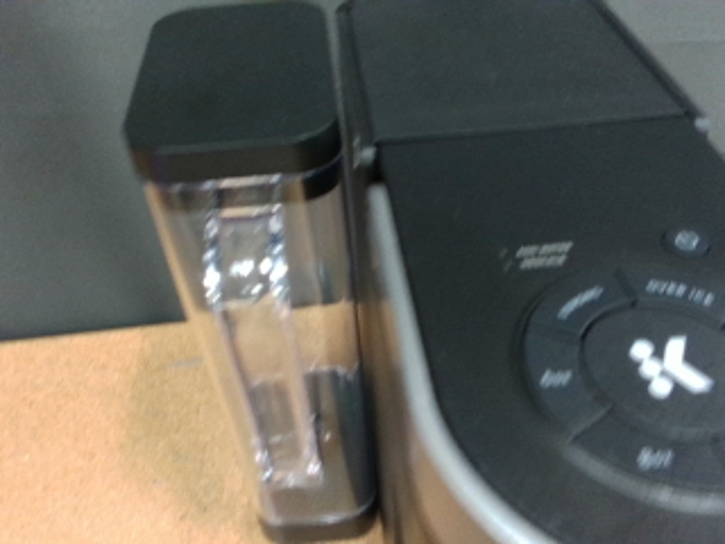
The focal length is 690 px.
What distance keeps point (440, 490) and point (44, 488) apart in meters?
0.42

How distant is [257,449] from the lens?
29.6 centimetres

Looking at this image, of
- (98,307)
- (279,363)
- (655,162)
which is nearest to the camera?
(655,162)

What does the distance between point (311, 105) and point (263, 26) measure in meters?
0.07

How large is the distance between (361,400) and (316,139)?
16.7 centimetres

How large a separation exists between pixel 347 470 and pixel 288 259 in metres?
0.18

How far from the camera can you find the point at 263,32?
0.979 ft

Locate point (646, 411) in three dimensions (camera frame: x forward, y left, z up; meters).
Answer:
(0.150, -0.059, -0.030)

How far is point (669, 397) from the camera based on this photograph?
0.15 metres

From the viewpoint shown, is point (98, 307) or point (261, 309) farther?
point (98, 307)

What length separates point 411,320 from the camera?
0.17 metres

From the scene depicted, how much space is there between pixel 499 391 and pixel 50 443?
44.8 cm

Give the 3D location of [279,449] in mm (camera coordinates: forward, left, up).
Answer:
(298, 40, -76)

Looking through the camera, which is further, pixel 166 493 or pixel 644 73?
pixel 166 493

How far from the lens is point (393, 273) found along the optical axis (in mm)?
187

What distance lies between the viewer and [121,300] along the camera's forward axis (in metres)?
0.59

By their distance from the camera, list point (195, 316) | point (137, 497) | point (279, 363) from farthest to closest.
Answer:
point (137, 497), point (195, 316), point (279, 363)

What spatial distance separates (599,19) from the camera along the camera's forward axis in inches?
11.79

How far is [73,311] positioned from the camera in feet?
1.93

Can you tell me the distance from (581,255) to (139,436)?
412 millimetres

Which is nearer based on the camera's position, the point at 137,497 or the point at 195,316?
the point at 195,316

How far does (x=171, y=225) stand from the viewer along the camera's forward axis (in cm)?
26.0

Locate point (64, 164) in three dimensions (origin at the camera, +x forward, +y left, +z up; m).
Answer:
(0.502, 0.222, 0.077)
